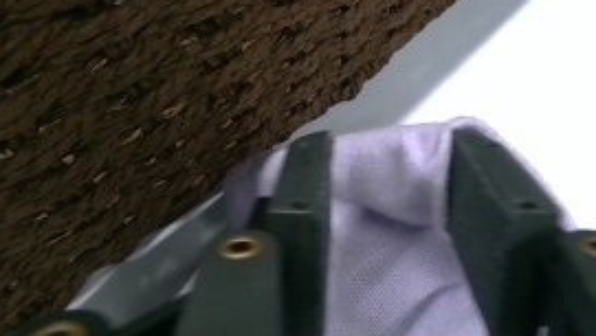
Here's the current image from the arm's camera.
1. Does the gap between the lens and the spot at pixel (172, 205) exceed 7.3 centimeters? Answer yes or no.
Yes.
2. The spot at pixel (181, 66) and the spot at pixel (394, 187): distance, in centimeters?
6.1
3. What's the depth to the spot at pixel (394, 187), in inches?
4.5
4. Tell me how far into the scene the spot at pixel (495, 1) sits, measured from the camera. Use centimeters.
21.9
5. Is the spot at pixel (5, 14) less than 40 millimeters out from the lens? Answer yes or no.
No.
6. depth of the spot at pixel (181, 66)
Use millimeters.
122
